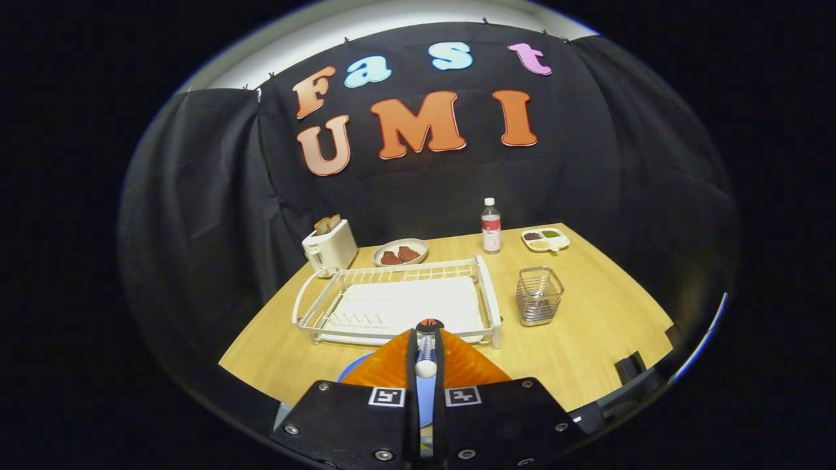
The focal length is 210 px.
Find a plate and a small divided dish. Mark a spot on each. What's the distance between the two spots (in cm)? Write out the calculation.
Plate: at (413, 243), depth ~ 78.5 cm
Small divided dish: at (544, 243), depth ~ 60.4 cm
Difference across the image ~ 41.9 cm
Depth difference = 78.5 - 60.4 = 18.1 cm
Distance = sqrt(difference across the image**2 + depth difference**2) = sqrt(41.9**2 + 18.1**2) = 45.6 cm
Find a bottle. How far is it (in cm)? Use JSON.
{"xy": [492, 242], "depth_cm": 62.8}
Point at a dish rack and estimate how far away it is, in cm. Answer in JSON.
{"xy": [373, 302], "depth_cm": 51.2}
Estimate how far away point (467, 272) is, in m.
0.568
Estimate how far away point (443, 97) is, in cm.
64.6
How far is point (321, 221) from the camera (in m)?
0.678
